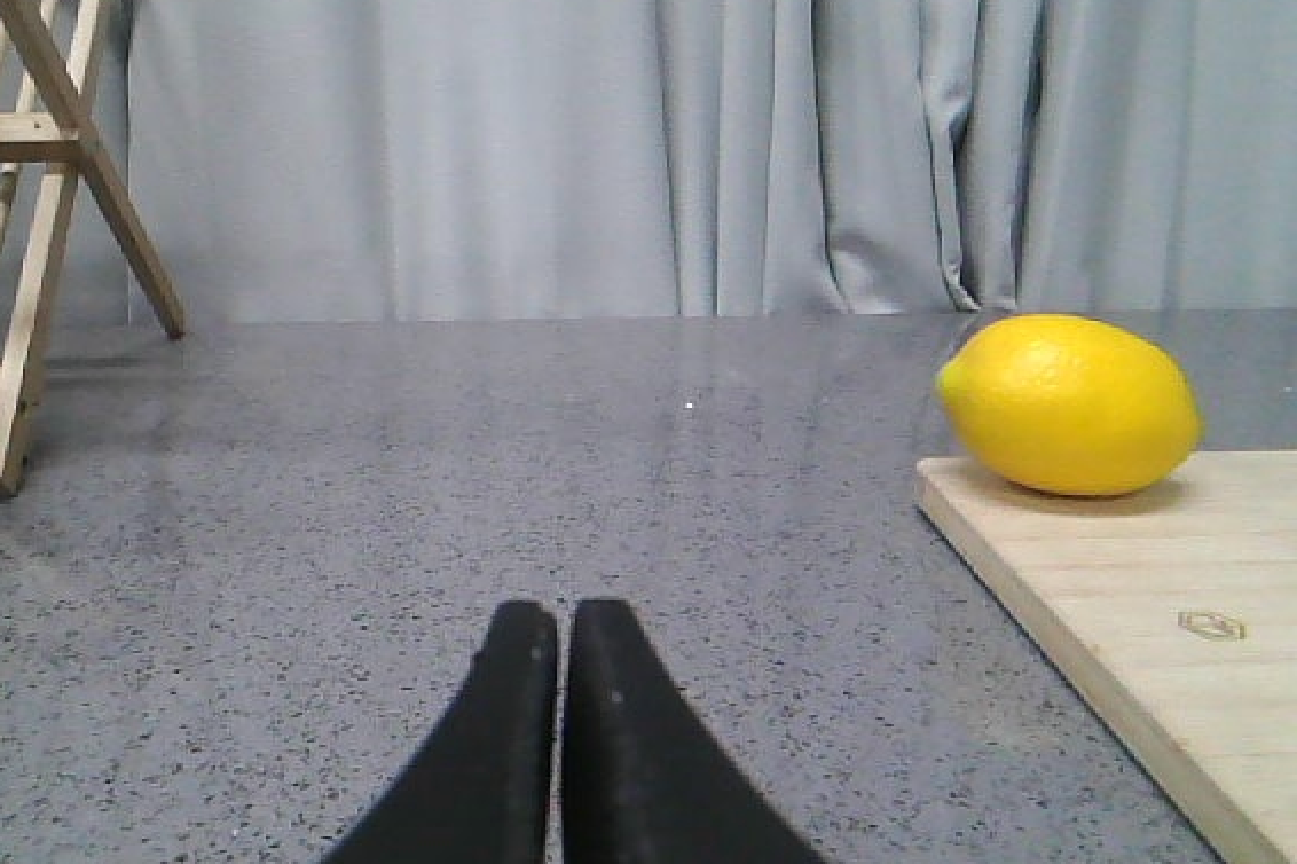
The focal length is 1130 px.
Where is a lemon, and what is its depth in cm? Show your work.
Location: (1064, 404)
Edge pixels: (1040, 490), (1096, 320)
Span in the image = sqrt((1096 - 1040)^2 + (490 - 320)^2) = 179 px
True span: about 6.3 cm
Depth = focal length * true span / span in the image = 1130 * 6.3 / 179 = 39.8 cm
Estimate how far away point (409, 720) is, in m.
0.315
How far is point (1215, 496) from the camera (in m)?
0.417
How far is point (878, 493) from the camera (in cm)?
46.9
